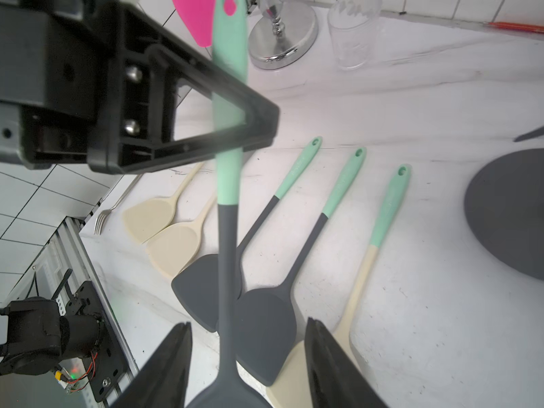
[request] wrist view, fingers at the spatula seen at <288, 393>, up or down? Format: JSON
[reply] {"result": "down"}
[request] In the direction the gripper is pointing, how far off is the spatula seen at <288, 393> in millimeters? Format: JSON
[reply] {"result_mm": 79}
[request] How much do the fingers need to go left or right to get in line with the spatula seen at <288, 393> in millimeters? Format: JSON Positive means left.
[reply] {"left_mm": -46}
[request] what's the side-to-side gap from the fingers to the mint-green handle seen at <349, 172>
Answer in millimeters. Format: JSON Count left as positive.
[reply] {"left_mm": -148}
